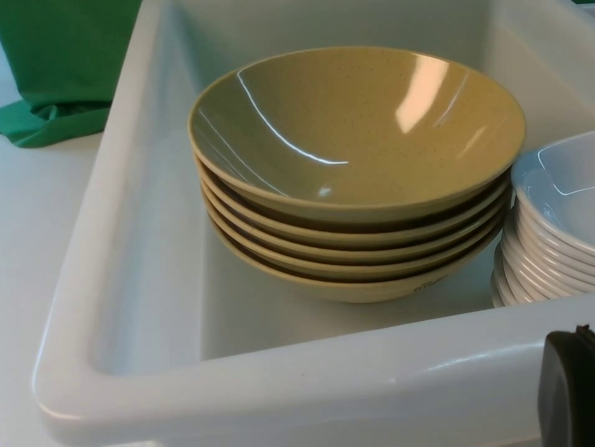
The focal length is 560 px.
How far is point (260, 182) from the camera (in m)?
0.425
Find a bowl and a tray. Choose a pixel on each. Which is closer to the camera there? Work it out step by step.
Bowl: at (357, 135), depth ≈ 47.6 cm
Tray: at (145, 349), depth ≈ 28.9 cm
Compare the depths: 28.9 < 47.6
Closer: tray
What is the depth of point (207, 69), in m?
0.639
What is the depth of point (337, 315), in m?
0.435
